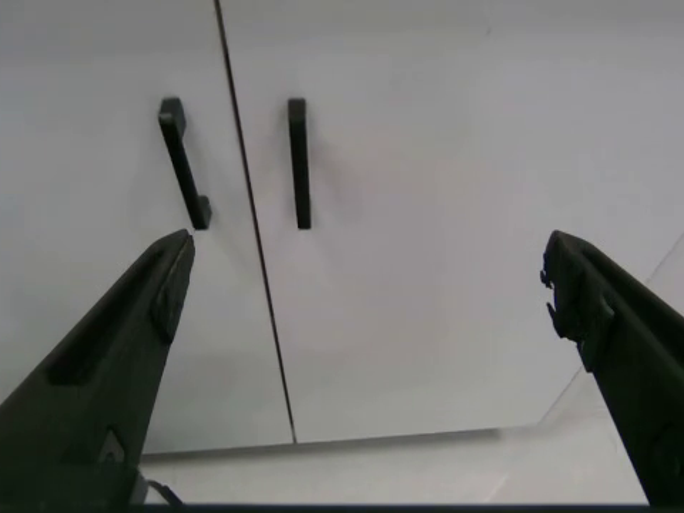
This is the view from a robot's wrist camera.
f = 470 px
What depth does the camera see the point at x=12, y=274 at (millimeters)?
393 mm
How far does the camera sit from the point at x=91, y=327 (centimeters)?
8.5 cm
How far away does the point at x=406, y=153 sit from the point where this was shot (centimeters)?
32.4 cm
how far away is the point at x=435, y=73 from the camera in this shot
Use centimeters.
28.4 cm
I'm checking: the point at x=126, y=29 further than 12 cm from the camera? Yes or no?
Yes
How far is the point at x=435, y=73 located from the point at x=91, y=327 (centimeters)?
25.7 cm
